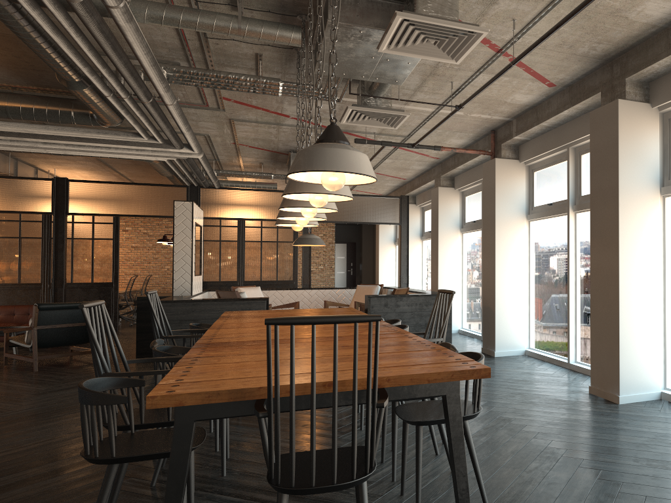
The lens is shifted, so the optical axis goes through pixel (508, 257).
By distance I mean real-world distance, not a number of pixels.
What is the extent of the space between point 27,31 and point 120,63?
1.73 ft

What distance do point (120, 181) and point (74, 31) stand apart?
9.97 metres

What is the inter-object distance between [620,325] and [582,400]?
0.76 m

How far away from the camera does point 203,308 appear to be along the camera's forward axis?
6.43 m

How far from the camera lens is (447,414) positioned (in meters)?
2.32

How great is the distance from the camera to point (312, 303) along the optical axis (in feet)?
33.4

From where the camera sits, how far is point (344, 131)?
7.54 meters

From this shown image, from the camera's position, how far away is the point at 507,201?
740 centimetres

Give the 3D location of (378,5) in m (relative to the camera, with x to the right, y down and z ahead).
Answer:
(-0.92, -1.77, 3.84)

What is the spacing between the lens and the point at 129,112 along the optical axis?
17.9ft

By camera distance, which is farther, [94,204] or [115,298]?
[115,298]

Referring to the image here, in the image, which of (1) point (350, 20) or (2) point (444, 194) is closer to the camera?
(1) point (350, 20)

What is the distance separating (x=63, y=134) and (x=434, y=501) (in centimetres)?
641

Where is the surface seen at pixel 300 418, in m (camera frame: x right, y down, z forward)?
(-1.64, 1.28, 4.31)

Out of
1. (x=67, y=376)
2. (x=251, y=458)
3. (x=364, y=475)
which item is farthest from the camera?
(x=67, y=376)

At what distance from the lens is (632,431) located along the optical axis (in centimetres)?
392

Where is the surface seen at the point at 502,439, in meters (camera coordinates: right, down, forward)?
(-0.03, 1.26, 3.76)

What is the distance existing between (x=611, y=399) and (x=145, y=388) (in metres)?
4.57

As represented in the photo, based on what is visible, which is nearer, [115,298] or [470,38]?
[470,38]

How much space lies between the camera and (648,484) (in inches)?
117

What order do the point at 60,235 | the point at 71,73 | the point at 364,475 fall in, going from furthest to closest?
the point at 60,235 > the point at 71,73 > the point at 364,475

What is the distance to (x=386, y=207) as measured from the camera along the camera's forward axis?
11530mm

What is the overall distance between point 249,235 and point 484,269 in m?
6.33
